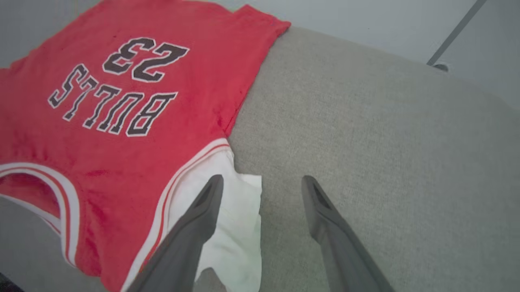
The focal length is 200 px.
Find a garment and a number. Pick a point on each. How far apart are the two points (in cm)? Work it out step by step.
Garment: pixel (123, 95), depth ≈ 24.0 cm
Number: pixel (136, 131), depth ≈ 22.0 cm
Gap in the image plane ≈ 5.5 cm
Depth gap = 24.0 − 22.0 = 2.0 cm
Distance = √(gap in the image plane² + depth gap²) = √(5.5² + 2.0²) = 5.9 cm
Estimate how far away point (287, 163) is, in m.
0.21
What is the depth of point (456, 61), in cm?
47.5
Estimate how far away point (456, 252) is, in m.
0.18
